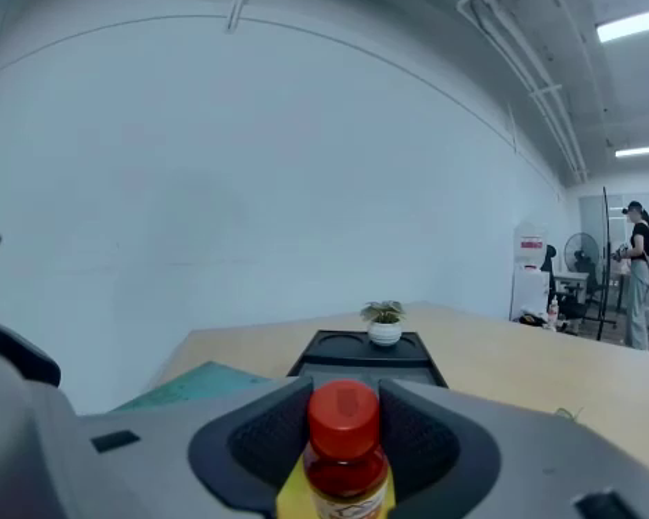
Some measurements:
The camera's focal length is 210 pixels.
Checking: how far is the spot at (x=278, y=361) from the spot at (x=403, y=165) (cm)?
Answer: I get 105.4 centimetres.
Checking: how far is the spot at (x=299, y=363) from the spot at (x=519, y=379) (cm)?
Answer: I get 41.5 centimetres.
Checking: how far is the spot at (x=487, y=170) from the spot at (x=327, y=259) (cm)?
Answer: I get 159.3 centimetres.
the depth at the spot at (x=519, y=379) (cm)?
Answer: I'd estimate 26.0 centimetres.
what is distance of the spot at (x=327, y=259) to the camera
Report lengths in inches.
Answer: It's roughly 33.1 inches from the lens.
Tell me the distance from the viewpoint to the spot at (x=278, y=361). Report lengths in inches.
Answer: Estimated at 17.3 inches.
